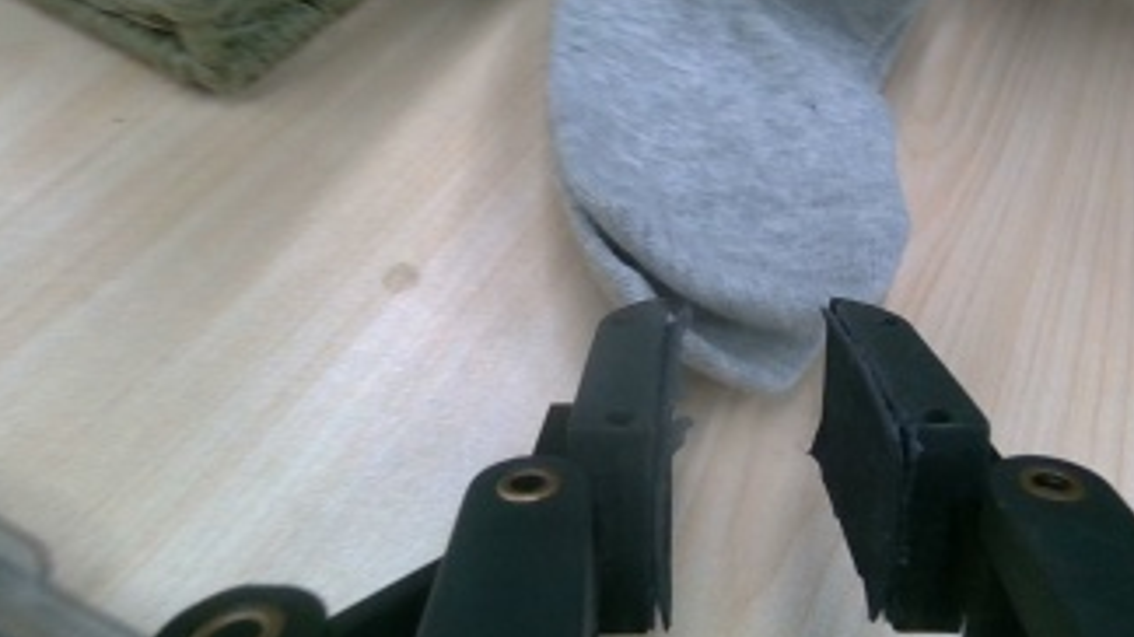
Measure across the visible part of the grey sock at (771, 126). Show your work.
Physical span: about 7.9 cm
Edges: (551, 88), (892, 148)
Span in the image = sqrt((892 - 551)^2 + (148 - 88)^2) = 346 px
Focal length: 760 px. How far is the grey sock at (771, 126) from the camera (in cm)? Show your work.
Distance from the camera = focal length * physical span / span in the image = 760 * 7.9 / 346 = 17.4 cm
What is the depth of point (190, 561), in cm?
10.8
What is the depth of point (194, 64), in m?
0.141
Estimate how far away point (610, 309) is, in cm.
14.3
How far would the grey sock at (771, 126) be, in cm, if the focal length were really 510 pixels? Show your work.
Distance from the camera = focal length * physical span / span in the image = 510 * 7.9 / 346 = 11.6 cm
